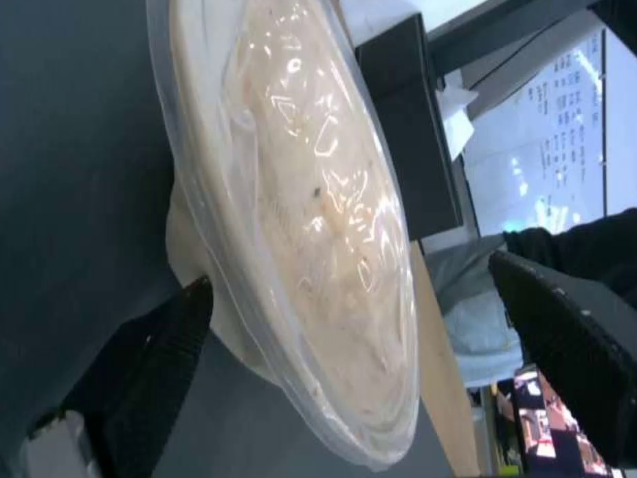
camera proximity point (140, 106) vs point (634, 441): point (634, 441)
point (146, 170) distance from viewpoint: 13 cm
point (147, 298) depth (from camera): 12 cm
